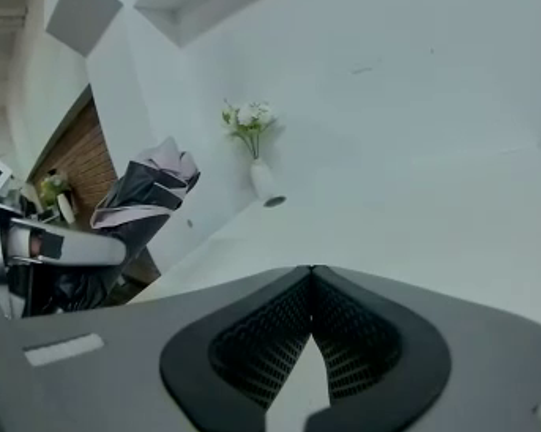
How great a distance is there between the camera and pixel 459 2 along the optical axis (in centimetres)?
27.0

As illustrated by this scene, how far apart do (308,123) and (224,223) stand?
1.577 feet

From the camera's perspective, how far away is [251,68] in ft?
1.99

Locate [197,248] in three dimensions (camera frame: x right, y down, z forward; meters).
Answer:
(-0.168, 0.078, 0.571)

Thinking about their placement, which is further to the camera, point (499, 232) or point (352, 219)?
point (352, 219)

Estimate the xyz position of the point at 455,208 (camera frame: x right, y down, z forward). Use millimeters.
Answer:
(307, 4, 334)

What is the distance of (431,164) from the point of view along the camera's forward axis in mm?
484

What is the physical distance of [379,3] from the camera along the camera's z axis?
360 mm

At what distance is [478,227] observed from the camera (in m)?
0.27

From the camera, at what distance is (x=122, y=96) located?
69.4cm

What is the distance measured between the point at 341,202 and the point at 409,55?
378mm

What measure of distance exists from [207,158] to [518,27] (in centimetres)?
97.7

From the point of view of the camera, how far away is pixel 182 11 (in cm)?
62.9

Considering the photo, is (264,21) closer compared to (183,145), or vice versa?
(264,21)

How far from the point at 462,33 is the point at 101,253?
70.8cm

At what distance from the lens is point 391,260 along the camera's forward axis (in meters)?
0.31

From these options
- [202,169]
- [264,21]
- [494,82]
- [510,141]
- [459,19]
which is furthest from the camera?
[202,169]
